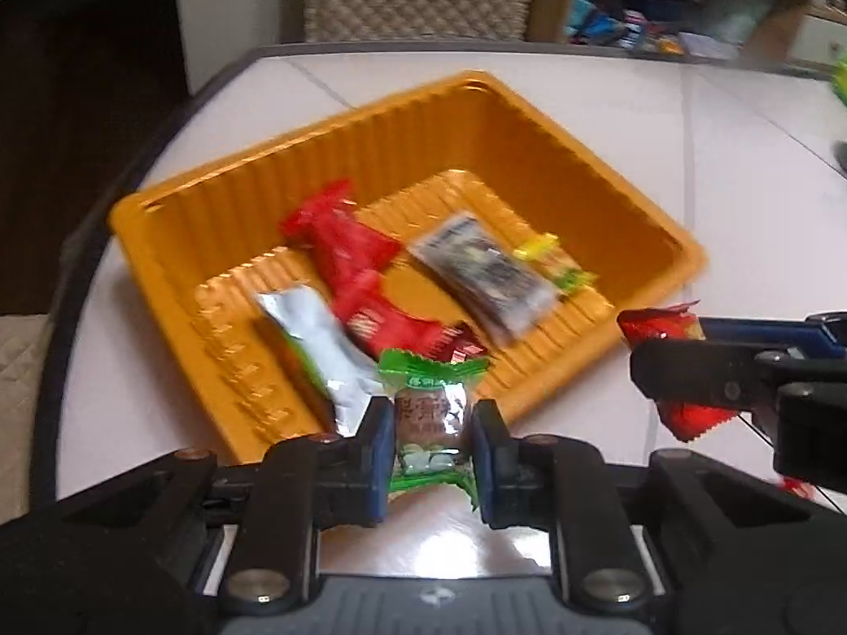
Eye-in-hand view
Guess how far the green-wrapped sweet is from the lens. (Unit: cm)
Approximately 15.1 cm

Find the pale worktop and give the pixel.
[761, 204]

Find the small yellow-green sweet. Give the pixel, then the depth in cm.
[552, 261], 38.6 cm

